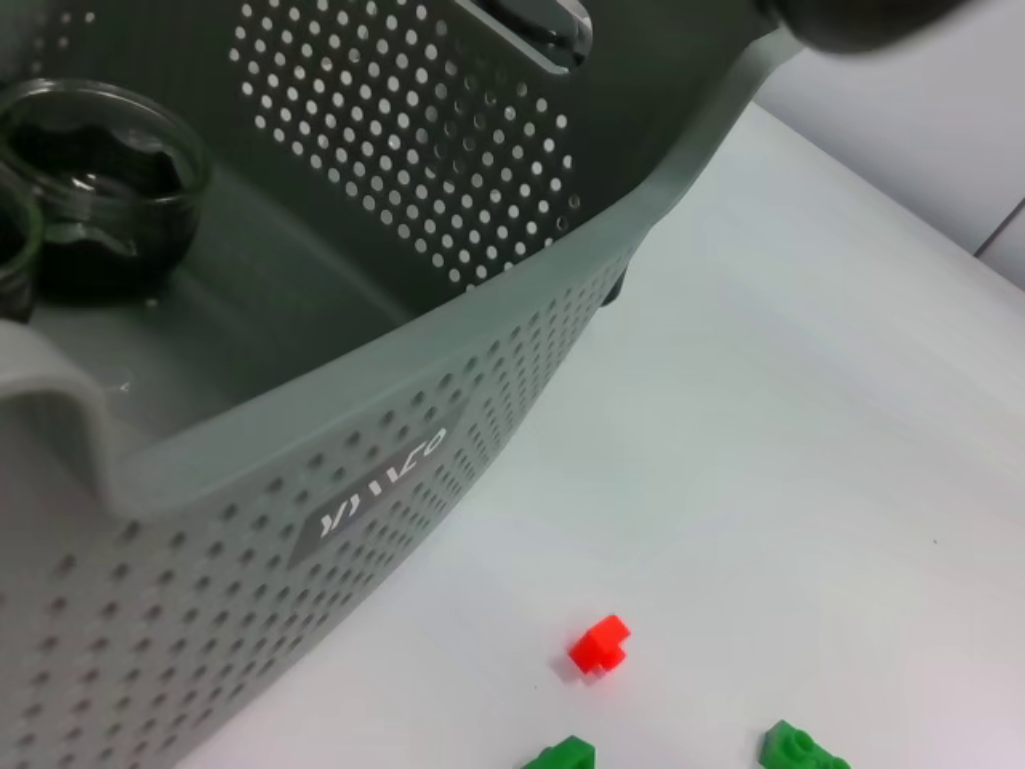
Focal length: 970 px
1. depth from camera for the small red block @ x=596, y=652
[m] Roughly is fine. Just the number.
0.33
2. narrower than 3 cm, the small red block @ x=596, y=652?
Yes.
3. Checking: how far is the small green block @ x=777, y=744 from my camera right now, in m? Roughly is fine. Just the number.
0.34
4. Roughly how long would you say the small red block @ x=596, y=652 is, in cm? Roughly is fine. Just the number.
2
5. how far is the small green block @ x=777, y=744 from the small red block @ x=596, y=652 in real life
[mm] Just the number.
71
